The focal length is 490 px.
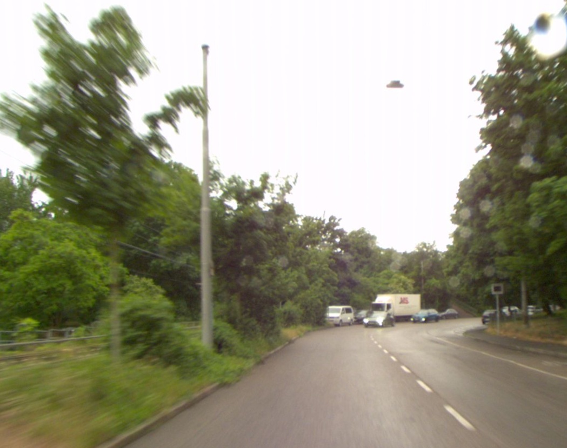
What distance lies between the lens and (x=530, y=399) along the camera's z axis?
834 centimetres

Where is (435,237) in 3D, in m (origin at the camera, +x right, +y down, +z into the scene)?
(23.07, 2.06, 72.80)

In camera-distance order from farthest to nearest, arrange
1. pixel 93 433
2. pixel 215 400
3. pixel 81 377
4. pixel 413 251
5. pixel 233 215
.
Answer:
1. pixel 413 251
2. pixel 233 215
3. pixel 215 400
4. pixel 81 377
5. pixel 93 433

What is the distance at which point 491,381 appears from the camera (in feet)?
34.9

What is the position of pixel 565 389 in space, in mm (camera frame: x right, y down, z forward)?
(6062, 3482, 9515)

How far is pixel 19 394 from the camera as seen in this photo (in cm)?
612

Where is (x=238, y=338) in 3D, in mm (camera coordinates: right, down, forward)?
(-1473, 3856, 16347)

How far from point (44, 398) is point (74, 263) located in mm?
36604

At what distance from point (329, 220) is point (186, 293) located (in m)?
21.0

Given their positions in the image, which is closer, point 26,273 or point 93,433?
point 93,433

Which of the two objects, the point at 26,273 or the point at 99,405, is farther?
the point at 26,273

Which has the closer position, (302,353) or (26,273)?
(302,353)

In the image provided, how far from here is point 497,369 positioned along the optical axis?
43.7ft

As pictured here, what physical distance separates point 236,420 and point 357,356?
33.6 ft

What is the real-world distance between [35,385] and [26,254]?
128ft

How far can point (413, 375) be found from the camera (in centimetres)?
1175

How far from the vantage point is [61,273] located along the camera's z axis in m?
41.2

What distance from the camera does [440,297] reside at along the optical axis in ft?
229

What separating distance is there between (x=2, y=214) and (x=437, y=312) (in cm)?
4873

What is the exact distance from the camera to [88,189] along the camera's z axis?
27.9ft

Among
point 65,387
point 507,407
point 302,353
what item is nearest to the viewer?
point 65,387

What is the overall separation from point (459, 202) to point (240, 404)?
20.0 m

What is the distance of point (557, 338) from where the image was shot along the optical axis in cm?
2010
